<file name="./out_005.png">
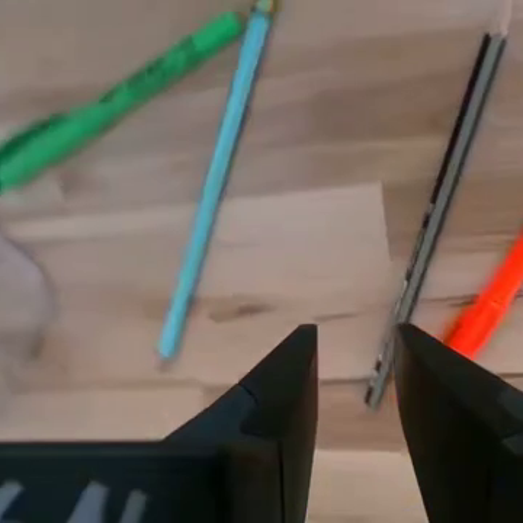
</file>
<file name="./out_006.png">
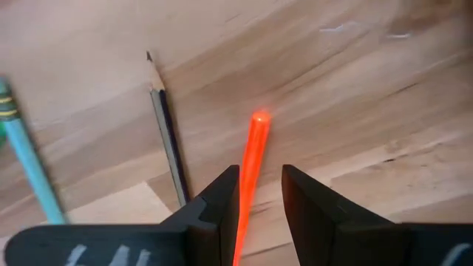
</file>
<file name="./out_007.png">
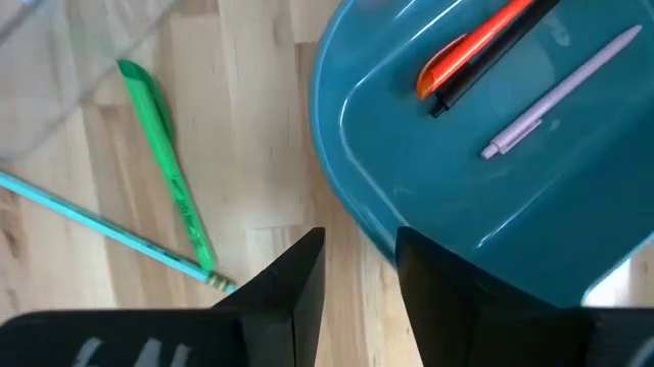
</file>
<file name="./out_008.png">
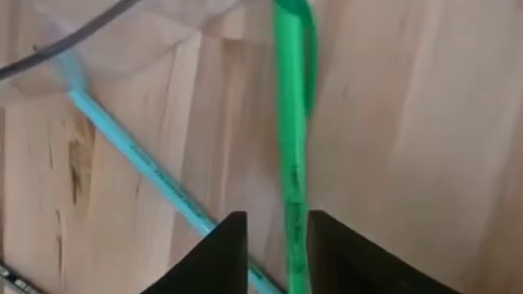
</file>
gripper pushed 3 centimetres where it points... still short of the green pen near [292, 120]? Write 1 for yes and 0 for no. 1
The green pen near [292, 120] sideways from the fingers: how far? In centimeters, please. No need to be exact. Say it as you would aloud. Right: one centimetre.
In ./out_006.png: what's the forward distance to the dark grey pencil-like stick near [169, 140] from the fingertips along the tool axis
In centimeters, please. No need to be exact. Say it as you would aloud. Two centimetres.
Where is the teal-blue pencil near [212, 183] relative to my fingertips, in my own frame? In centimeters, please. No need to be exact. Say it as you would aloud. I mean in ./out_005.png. Left: five centimetres, up: two centimetres, forward: ten centimetres.
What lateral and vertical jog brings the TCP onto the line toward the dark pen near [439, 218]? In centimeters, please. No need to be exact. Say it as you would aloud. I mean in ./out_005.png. Right: four centimetres, up: one centimetre.
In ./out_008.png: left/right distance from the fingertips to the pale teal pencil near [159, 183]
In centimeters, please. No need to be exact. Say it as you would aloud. Left: five centimetres.
